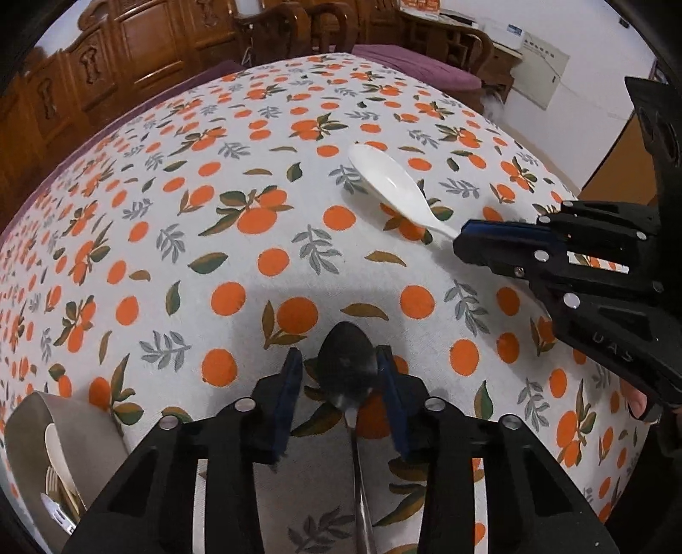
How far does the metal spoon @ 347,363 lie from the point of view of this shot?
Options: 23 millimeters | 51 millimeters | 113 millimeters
113 millimeters
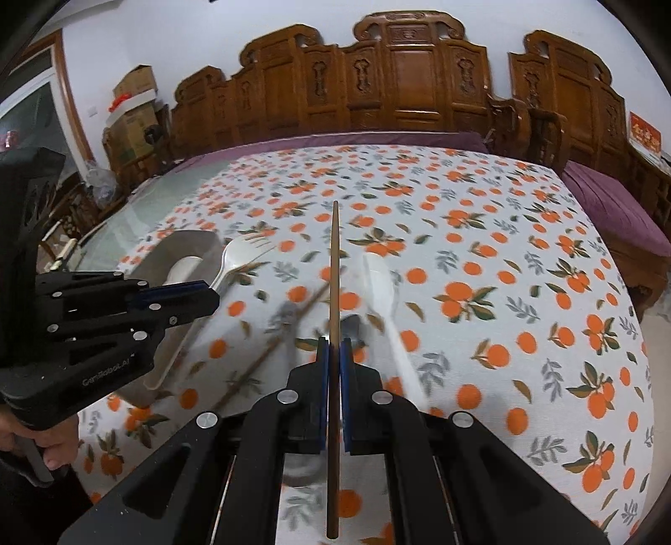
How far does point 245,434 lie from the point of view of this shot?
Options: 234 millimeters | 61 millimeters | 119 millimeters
61 millimeters
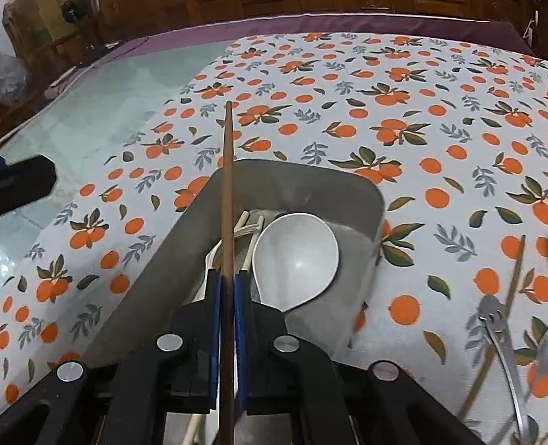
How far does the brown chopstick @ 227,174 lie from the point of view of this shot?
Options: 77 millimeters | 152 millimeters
152 millimeters
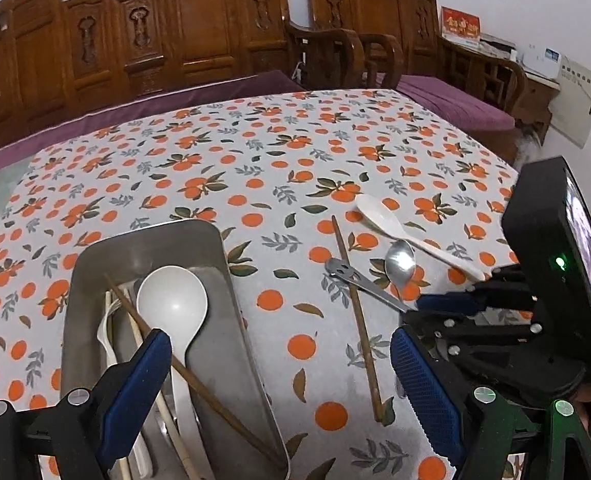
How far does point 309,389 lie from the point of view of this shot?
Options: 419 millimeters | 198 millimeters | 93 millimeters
198 millimeters
